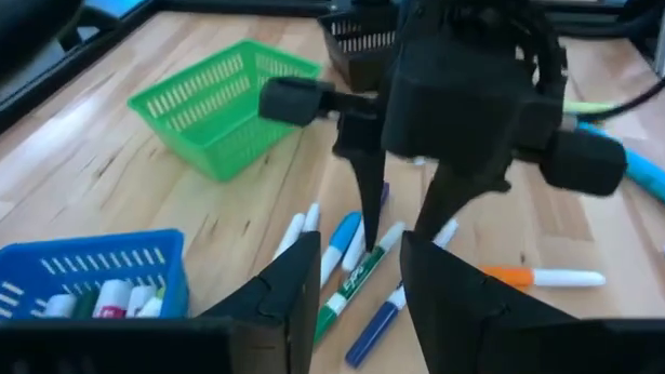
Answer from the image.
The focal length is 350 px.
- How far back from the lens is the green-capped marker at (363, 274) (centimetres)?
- Close to 25 cm.
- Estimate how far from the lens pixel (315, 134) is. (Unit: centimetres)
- Roughly 36 cm.
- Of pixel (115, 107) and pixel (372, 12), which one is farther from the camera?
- Pixel (372, 12), it's more distant.
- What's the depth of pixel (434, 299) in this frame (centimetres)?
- Roughly 8 cm from the viewpoint.
